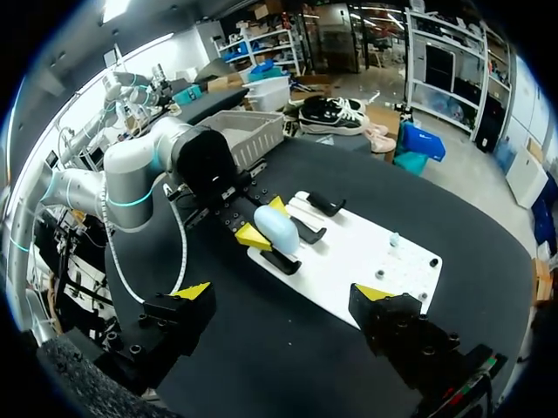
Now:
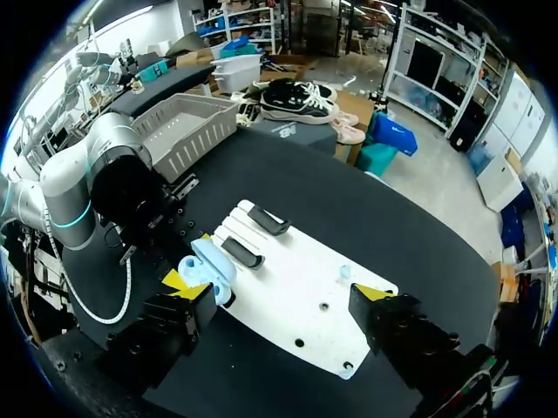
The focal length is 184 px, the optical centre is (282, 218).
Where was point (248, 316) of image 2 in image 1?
[309, 288]
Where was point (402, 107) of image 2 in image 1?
[427, 116]
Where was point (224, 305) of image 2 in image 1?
[288, 271]
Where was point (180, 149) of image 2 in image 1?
[238, 152]
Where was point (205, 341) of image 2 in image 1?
[262, 318]
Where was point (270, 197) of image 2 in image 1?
[323, 189]
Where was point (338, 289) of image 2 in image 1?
[390, 260]
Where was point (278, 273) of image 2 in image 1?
[335, 245]
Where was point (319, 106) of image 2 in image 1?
[352, 118]
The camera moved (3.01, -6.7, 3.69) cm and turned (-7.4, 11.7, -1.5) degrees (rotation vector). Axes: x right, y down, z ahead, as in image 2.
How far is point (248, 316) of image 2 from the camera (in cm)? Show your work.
Match in image 1: (309, 288)
Lens distortion: too large to triangulate
Estimated depth ≈ 22.1 cm
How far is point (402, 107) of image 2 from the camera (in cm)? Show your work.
Match in image 1: (427, 116)
Lens distortion: too large to triangulate
Estimated depth ≈ 201.6 cm
